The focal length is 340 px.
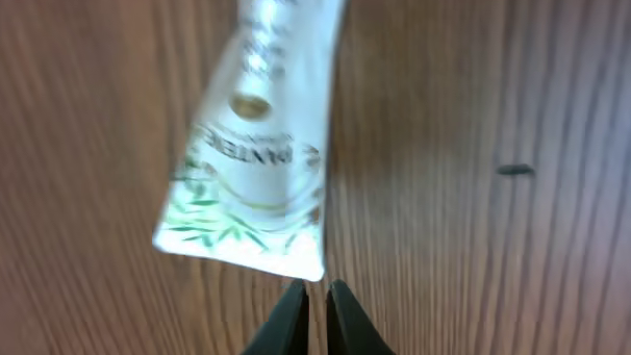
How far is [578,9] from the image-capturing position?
12.4cm

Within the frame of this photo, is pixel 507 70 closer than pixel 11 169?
Yes

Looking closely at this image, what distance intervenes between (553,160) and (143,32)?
189 mm

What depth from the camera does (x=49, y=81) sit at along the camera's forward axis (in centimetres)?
16.6

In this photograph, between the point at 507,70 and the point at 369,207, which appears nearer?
the point at 507,70

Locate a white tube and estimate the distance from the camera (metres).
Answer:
[258,145], 0.124 metres

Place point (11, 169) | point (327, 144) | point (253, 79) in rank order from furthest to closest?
1. point (11, 169)
2. point (327, 144)
3. point (253, 79)

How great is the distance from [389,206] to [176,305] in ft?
0.465

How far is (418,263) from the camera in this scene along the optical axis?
16.9cm

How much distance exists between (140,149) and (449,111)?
0.150m

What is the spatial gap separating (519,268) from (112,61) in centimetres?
21.7

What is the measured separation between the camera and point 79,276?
208mm

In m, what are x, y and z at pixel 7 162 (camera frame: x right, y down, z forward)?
(-0.172, -0.008, 0.187)

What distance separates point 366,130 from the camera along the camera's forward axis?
151 millimetres

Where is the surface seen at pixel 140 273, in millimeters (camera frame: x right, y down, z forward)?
(-104, 57, 199)

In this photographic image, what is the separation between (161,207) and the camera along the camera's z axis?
18.1 cm

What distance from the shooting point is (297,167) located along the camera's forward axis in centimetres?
13.2

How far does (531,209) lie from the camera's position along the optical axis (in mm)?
151
